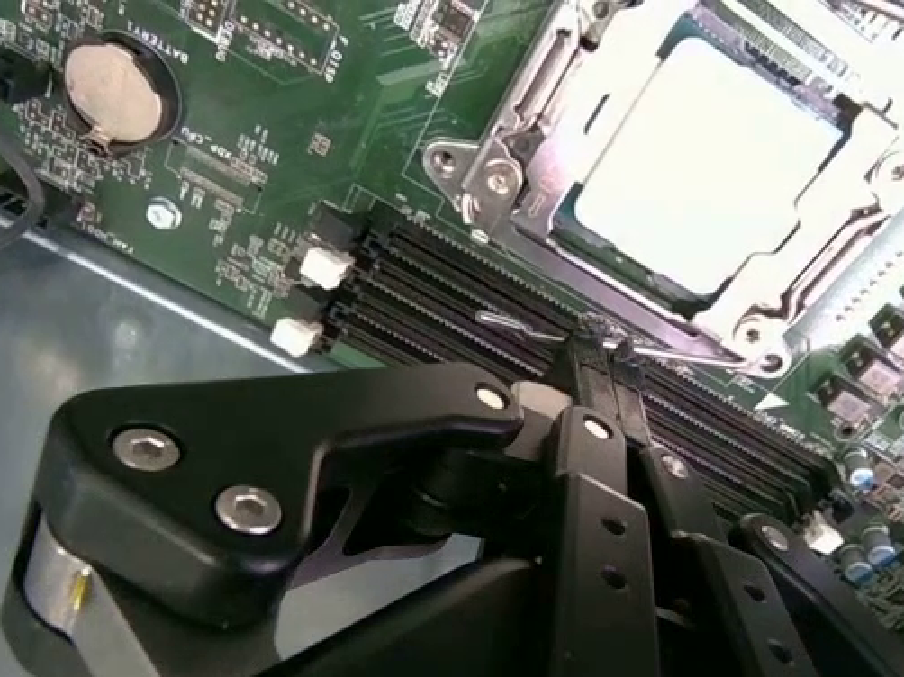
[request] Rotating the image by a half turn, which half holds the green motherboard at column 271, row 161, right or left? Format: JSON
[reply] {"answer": "right"}
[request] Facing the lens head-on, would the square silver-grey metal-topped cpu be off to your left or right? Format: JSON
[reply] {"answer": "left"}
